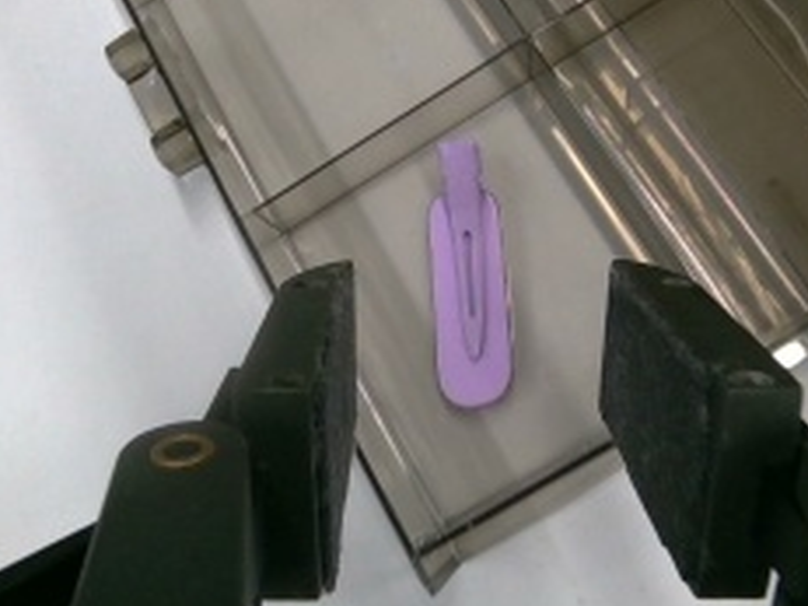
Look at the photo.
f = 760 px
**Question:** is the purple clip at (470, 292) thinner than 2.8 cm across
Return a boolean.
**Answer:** true

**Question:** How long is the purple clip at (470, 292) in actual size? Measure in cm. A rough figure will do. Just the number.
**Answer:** 5

